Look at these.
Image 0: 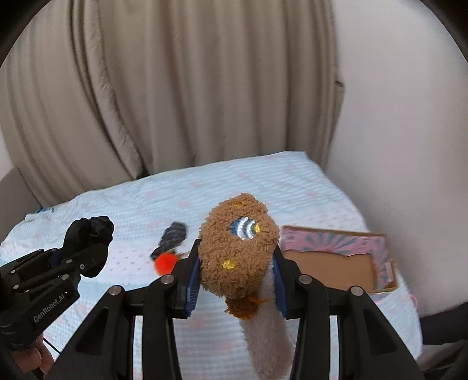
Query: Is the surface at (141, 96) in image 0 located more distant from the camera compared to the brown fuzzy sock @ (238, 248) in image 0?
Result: yep
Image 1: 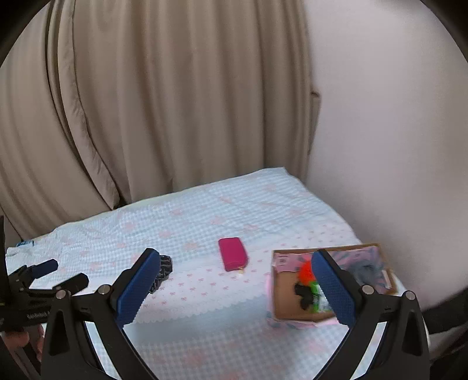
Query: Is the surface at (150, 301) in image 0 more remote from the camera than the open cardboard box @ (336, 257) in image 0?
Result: nope
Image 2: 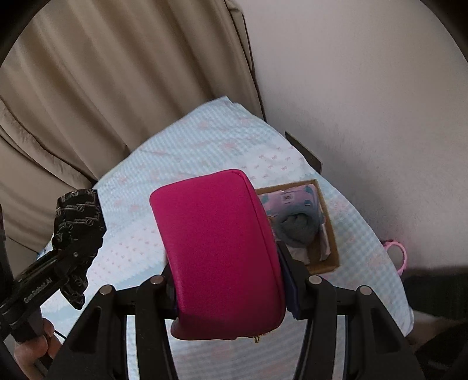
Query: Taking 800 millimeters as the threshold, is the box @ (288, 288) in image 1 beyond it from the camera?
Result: nope
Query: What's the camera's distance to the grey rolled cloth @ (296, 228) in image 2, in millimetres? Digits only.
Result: 307
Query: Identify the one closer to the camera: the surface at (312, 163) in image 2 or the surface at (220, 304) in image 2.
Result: surface at (220, 304) in image 2
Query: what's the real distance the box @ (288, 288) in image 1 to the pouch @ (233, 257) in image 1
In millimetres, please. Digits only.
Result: 168
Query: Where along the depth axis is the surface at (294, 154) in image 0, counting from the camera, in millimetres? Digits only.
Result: 799
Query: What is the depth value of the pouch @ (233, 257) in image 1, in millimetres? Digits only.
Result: 461
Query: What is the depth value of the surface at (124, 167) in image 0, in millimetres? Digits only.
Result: 770
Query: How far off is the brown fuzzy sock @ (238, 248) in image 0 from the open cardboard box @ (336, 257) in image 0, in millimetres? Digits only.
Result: 445
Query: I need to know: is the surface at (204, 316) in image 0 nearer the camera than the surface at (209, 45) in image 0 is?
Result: yep
